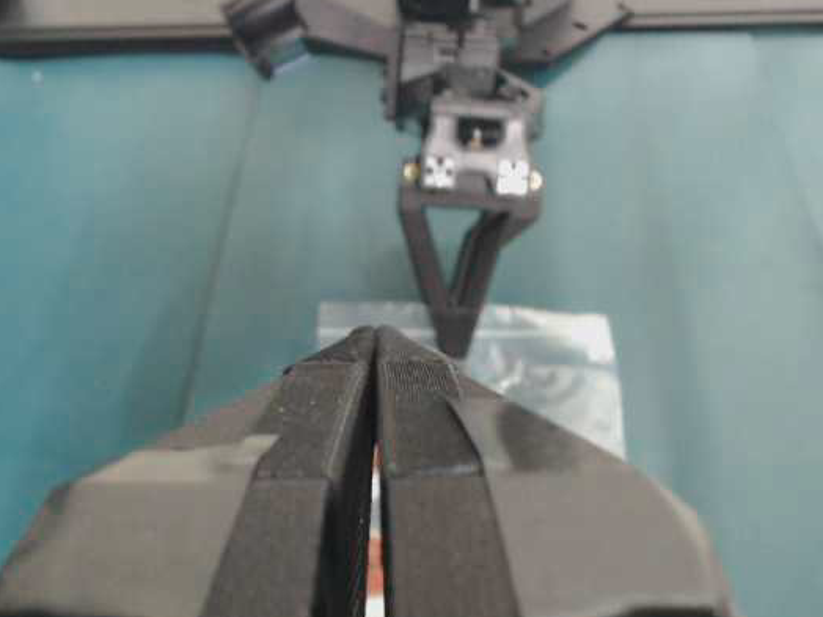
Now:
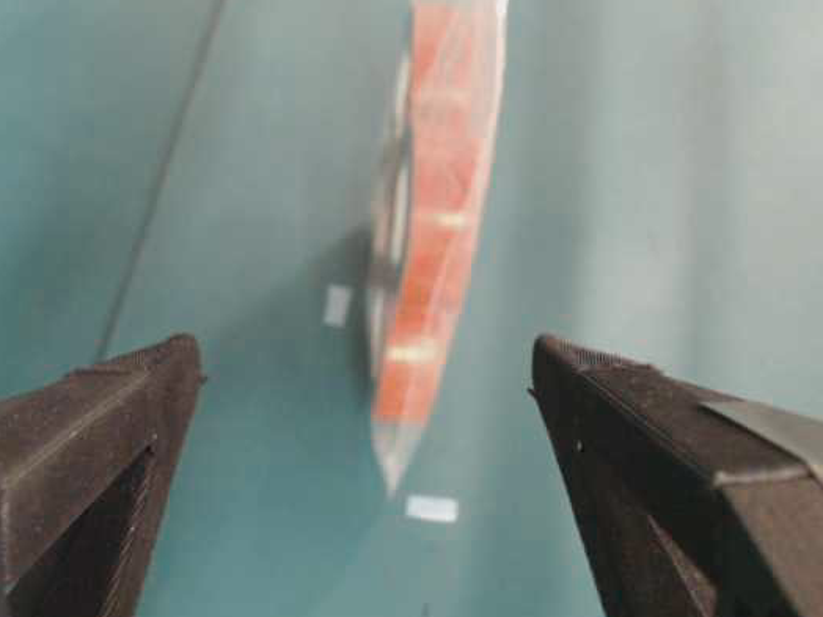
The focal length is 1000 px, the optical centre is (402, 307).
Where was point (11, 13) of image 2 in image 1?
[23, 334]
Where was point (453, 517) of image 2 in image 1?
out of view
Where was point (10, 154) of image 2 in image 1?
[32, 467]
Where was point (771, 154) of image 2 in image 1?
[730, 343]
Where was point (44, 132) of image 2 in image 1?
[62, 441]
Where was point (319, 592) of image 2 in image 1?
out of view
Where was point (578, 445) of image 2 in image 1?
on the gripper
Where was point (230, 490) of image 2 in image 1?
out of view
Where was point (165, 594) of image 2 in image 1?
out of view
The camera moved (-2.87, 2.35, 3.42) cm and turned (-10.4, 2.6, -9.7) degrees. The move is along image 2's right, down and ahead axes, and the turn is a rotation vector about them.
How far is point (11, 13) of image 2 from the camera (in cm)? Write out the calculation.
Match in image 1: (23, 334)
Lens distortion: small
Without the rotation = (23, 334) rotated by (10.4, -2.6, 9.7) degrees = (-20, 80)
Shift in y = 80 - 13 = 67 px
Pixels from centre = 80 - 307 = -227 px
Depth = (focal length × move down - pixels from centre × move ahead) / shift = (1000 × 2.35 - (-227) × 3.42) / 67 = (2350 - (-776.34)) / 67 = 3126.34 / 67 = 46.7 cm
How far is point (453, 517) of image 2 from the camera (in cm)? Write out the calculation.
Match in image 1: out of view, so can't triangulate
Depth by eye ≈ 35.9 cm
